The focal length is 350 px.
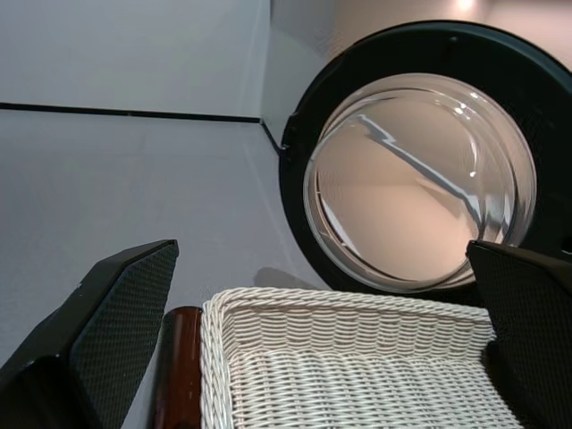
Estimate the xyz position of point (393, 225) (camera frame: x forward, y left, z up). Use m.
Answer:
(0.475, -0.146, -0.009)

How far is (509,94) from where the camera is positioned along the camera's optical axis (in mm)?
372

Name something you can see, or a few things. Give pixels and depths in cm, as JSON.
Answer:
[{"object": "dark reddish-brown wooden bar", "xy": [179, 365], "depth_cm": 28.7}]

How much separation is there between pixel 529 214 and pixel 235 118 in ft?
5.687

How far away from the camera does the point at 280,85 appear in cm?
155.8

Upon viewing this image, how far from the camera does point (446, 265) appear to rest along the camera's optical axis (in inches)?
17.53

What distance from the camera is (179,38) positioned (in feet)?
5.425

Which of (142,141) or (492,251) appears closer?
(492,251)

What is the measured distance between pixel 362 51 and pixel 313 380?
39.7cm

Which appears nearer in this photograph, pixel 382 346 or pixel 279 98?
pixel 382 346

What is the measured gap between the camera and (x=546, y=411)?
75mm

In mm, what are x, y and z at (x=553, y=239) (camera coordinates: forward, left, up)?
(395, -304, -23)

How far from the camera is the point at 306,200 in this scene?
1.655ft

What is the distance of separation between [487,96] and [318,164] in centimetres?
21.3

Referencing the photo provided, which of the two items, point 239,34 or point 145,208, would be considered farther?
point 239,34

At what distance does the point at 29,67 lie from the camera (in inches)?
62.16

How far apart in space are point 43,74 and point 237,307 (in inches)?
73.05

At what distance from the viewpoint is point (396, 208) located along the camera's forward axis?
0.466 metres
